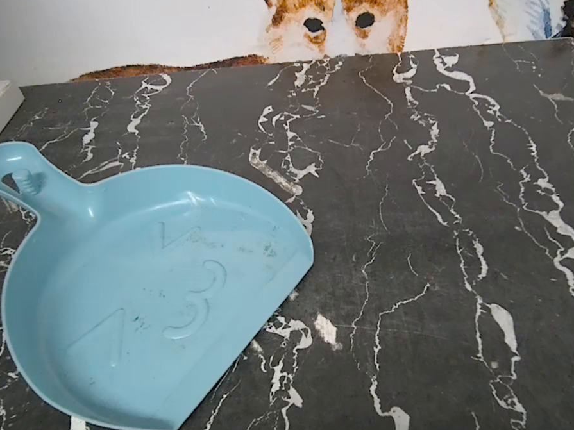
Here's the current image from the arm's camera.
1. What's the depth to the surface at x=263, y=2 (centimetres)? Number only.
42.4
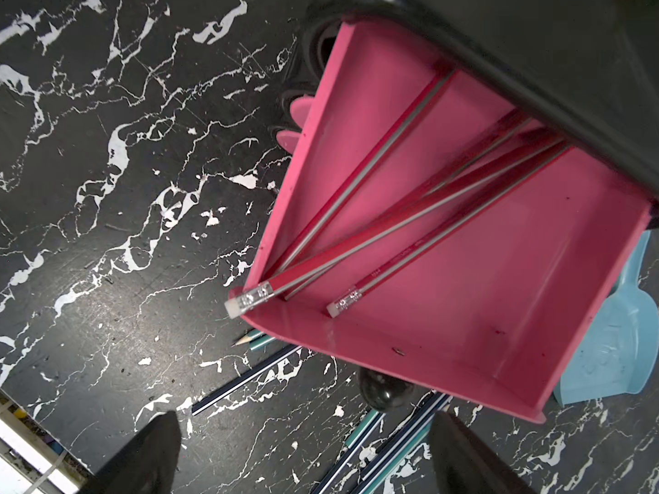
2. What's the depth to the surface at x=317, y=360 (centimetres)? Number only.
28.8
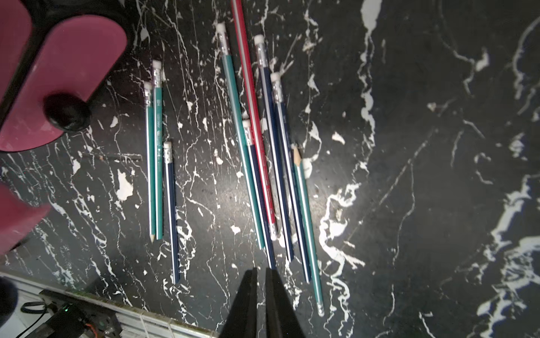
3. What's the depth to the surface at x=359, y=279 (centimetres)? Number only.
18.6
